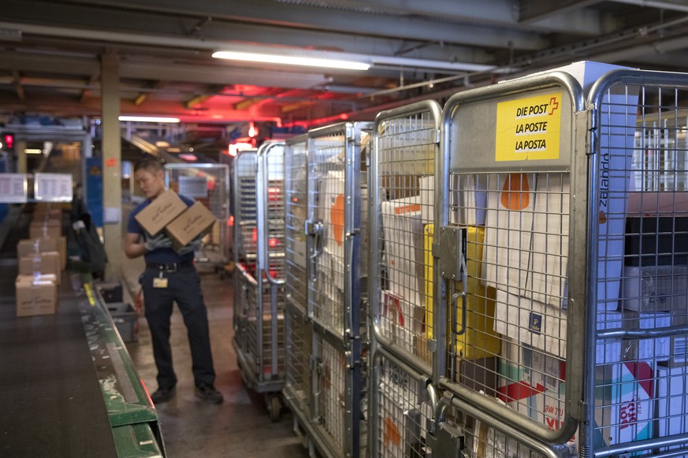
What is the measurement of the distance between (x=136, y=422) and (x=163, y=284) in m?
2.29

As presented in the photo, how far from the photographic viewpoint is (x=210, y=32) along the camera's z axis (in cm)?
662

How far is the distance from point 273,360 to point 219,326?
3.11 m

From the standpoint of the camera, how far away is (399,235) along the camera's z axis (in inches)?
94.7

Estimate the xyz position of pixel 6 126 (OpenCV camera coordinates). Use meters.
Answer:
(-7.79, -2.38, 13.76)

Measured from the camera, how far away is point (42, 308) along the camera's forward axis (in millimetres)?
4340

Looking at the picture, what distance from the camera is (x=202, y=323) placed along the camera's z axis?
4730mm

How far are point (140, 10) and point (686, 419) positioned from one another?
6268mm

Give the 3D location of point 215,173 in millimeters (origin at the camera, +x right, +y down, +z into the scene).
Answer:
(-2431, -1052, 11273)

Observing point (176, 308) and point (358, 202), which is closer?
point (358, 202)

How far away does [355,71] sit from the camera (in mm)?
8625

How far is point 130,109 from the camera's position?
486 inches

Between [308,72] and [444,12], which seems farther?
[308,72]

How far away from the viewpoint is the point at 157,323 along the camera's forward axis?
15.3ft

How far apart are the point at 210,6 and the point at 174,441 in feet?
12.6

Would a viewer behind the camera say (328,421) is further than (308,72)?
No

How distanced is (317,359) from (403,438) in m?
1.16

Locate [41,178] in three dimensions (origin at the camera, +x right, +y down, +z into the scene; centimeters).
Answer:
(-371, -62, 730)

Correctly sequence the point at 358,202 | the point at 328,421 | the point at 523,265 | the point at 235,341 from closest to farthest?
the point at 523,265, the point at 358,202, the point at 328,421, the point at 235,341

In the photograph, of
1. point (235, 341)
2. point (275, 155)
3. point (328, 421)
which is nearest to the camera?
point (328, 421)

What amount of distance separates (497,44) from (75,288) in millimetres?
5324

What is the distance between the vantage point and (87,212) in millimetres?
8047

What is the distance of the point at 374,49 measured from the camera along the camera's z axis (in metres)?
7.41
